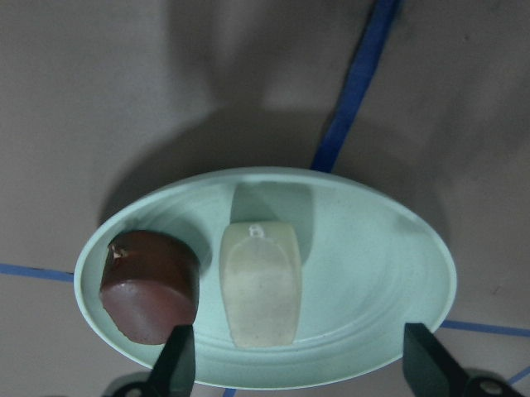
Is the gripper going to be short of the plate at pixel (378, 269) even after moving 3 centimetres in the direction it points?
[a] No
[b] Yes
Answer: b
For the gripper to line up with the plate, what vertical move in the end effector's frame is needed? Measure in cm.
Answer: Up: 1.2 centimetres.
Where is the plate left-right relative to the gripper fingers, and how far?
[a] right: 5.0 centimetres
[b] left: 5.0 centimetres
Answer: a
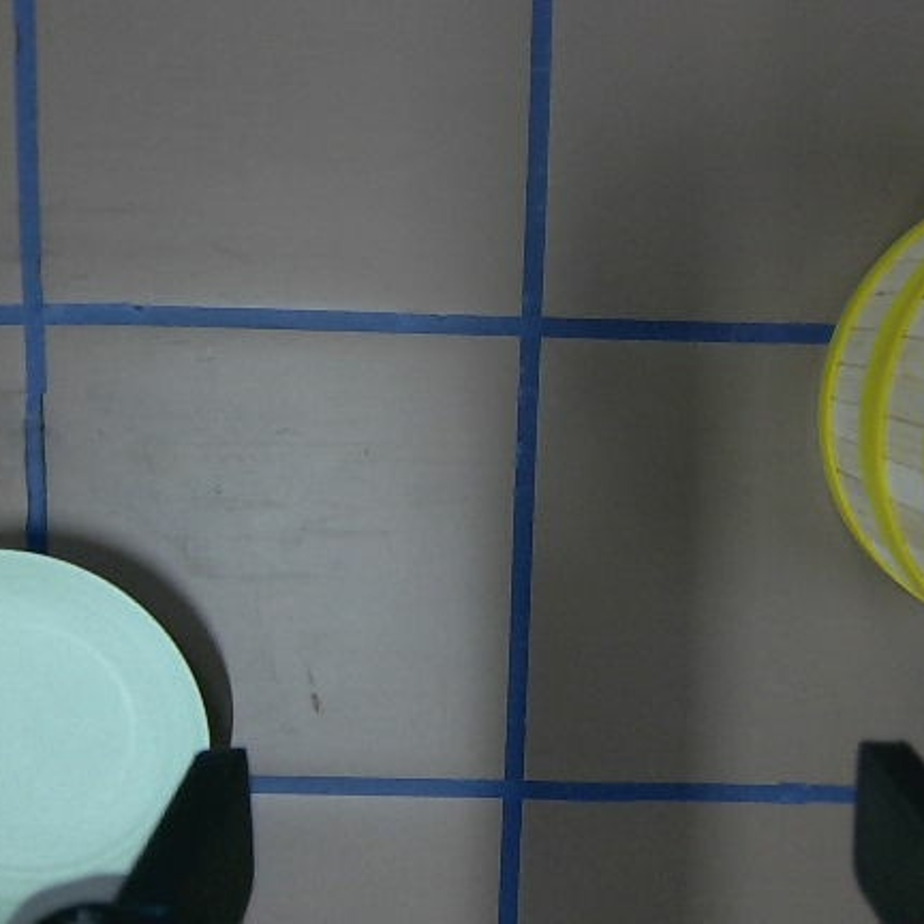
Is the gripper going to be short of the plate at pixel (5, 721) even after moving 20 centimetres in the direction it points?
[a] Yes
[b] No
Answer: a
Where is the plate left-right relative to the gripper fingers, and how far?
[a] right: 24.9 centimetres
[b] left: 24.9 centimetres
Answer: b
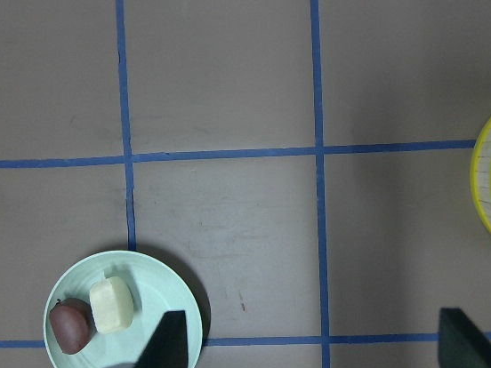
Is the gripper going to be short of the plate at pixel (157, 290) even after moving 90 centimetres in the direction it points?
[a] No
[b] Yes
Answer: a
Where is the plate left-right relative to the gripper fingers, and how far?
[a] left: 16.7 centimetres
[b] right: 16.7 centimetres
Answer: a
